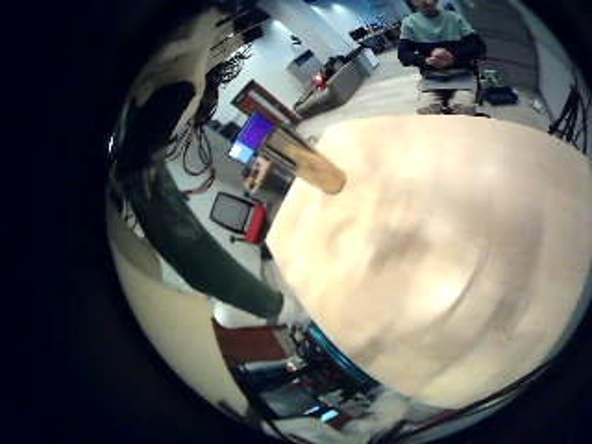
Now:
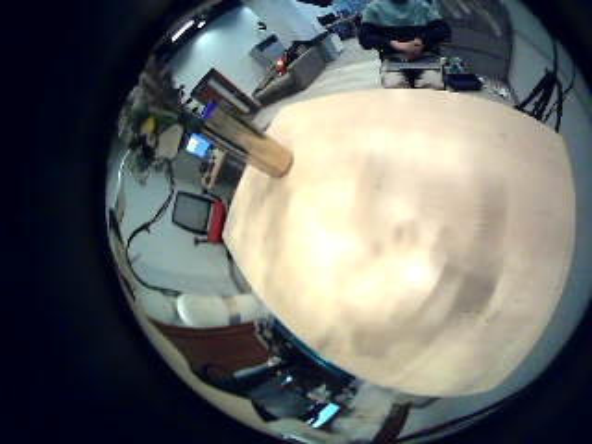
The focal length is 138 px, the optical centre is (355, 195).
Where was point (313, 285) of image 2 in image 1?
[360, 296]
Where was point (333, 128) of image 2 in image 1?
[385, 152]
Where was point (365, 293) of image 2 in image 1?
[409, 307]
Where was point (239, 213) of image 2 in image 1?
[288, 224]
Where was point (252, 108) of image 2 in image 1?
[293, 120]
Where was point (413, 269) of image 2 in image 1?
[454, 288]
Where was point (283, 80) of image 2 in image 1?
[323, 95]
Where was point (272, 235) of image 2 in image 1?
[323, 247]
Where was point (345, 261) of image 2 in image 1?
[394, 278]
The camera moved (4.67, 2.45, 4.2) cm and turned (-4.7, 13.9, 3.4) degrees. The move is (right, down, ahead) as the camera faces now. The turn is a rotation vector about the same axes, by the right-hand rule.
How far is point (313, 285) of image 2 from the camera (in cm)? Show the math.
Same point in image 1: (360, 296)
Lens distortion: too large to triangulate
Depth ≈ 26.8 cm
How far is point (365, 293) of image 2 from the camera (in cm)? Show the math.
Same point in image 1: (409, 307)
Lens distortion: too large to triangulate
Depth ≈ 22.6 cm
